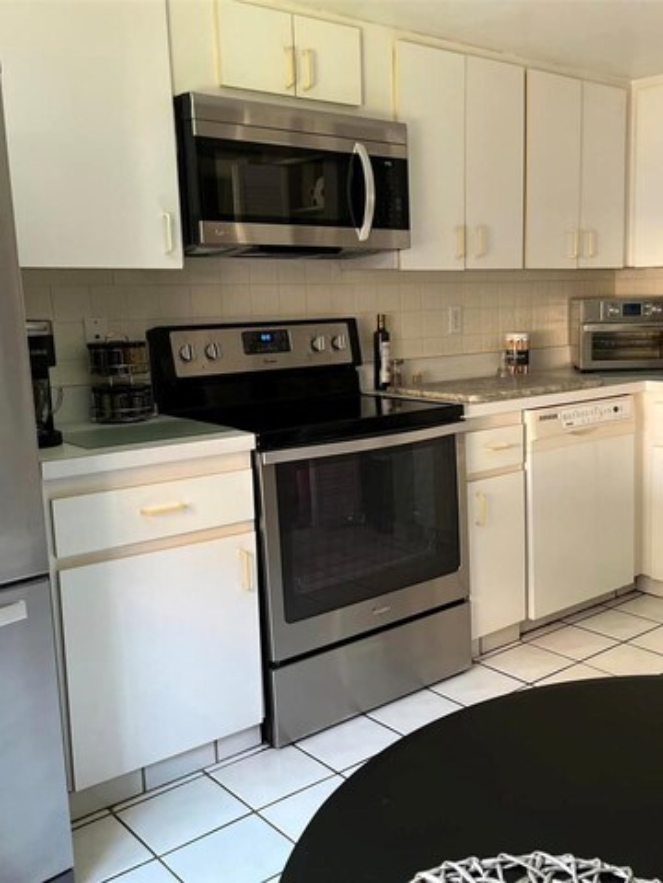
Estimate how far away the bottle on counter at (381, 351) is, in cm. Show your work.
Opposite edges: (381, 313), (384, 390)
Actual span ~ 28.6 cm
Span in the image = sqrt((384 - 381)**2 + (390 - 313)**2) = 77 px
Focal length ~ 900 px
Distance from the camera = focal length * actual span / span in the image = 900 * 28.6 / 77 = 334.3 cm
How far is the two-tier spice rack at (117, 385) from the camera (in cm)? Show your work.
Opposite edges: (121, 339), (121, 422)
Actual span ~ 24.6 cm
Span in the image = 422 - 339 = 83 px
Distance from the camera = focal length * actual span / span in the image = 900 * 24.6 / 83 = 266.7 cm
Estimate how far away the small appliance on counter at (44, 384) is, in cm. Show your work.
Opposite edges: (39, 319), (51, 447)
Actual span ~ 32.0 cm
Span in the image = sqrt((51 - 39)**2 + (447 - 319)**2) = 129 px
Distance from the camera = focal length * actual span / span in the image = 900 * 32.0 / 129 = 223.3 cm
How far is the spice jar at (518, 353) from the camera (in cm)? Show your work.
Opposite edges: (516, 332), (516, 374)
Actual span ~ 17.8 cm
Span in the image = 374 - 332 = 42 px
Distance from the camera = focal length * actual span / span in the image = 900 * 17.8 / 42 = 381.4 cm
